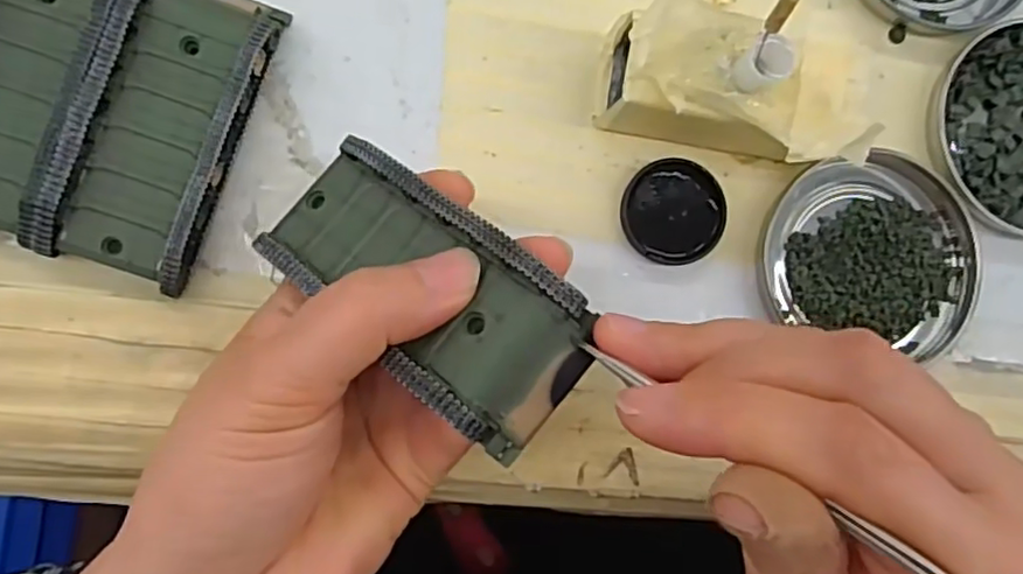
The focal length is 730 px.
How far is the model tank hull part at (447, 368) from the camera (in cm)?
19.0
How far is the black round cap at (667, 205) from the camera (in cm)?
25.2
